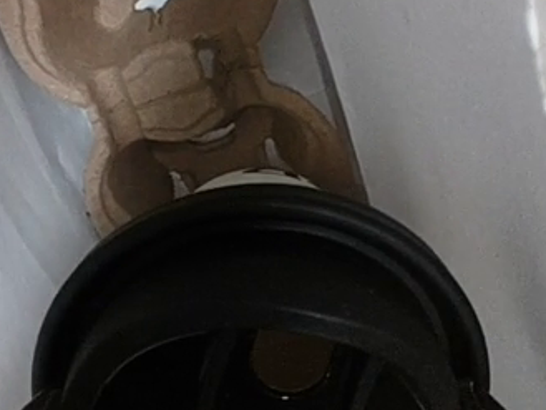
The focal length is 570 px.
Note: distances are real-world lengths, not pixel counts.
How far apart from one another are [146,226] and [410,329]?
0.046 meters

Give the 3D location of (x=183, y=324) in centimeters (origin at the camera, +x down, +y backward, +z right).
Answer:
(1.7, -8.0, -1.3)

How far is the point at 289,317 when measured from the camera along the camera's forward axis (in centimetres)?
7.9

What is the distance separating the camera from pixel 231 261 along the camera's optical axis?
0.089 metres

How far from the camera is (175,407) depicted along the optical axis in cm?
9.2

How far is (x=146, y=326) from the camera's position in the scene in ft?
0.265

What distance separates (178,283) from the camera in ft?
0.281

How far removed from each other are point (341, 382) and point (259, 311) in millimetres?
22

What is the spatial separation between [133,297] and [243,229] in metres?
0.021

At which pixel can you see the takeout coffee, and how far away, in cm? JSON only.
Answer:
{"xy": [261, 392], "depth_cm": 9.5}

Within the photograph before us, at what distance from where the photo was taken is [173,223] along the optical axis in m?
0.094

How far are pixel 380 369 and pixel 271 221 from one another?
0.099 ft

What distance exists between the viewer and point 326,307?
0.081 m

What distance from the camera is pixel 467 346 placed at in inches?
3.91

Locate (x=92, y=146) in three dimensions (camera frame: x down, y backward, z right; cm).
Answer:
(-2.6, -25.1, -8.3)
